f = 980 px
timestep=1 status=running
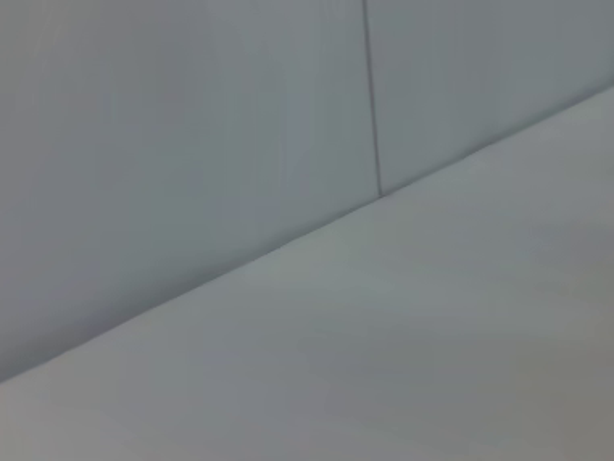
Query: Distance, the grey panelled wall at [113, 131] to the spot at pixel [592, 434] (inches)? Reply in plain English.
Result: Estimated: 11.3 inches.
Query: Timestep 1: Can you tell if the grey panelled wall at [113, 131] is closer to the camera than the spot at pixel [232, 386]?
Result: Nope
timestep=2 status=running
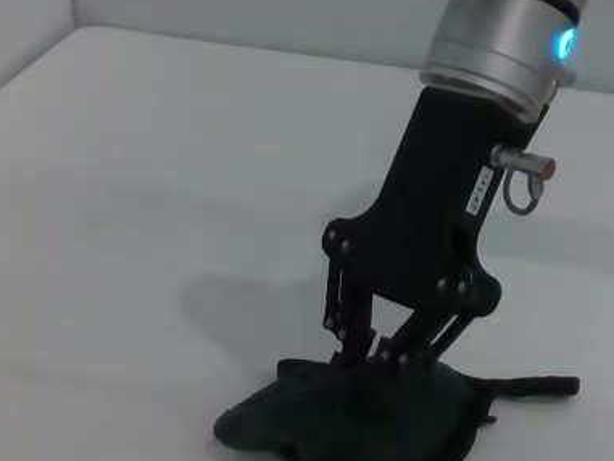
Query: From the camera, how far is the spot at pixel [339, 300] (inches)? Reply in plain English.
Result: Roughly 17.6 inches from the viewpoint.
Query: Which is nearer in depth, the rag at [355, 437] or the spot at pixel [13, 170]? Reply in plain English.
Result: I'd say the rag at [355, 437].
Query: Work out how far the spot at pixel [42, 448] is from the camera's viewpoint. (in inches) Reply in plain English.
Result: About 17.5 inches.
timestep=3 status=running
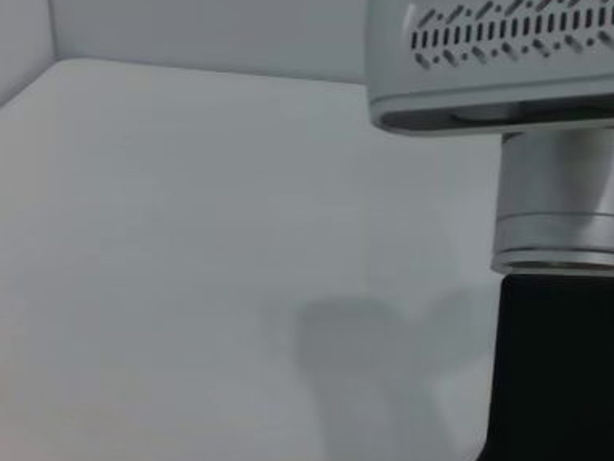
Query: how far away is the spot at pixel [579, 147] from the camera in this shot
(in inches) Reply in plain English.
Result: It's 11.8 inches away.
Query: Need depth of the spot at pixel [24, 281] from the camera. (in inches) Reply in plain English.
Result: 23.1 inches, roughly.
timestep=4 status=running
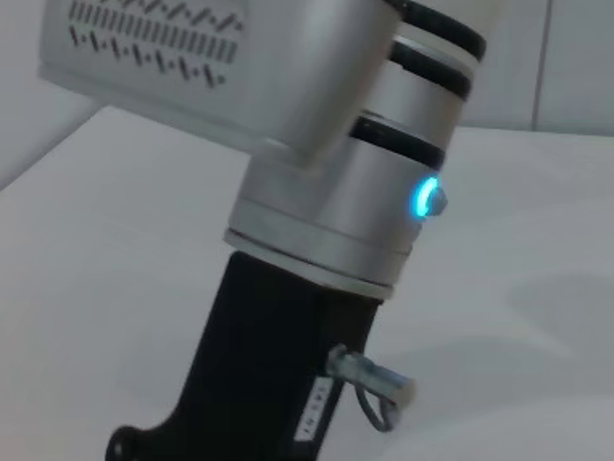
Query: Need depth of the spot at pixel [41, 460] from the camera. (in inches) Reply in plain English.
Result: Around 18.6 inches.
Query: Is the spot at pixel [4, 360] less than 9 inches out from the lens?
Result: Nope
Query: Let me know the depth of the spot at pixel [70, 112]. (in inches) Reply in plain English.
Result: It's about 34.0 inches away.
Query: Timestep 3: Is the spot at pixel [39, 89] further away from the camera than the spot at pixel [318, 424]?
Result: Yep
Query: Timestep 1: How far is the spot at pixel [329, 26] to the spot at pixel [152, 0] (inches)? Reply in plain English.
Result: Estimated: 5.7 inches.
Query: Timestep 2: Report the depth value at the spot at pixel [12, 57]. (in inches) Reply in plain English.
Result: 31.7 inches from the camera.
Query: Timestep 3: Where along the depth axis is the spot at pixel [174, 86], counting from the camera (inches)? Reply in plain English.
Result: Close to 34.4 inches.
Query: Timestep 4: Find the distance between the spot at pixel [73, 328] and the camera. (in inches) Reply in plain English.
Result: I'd estimate 22.9 inches.
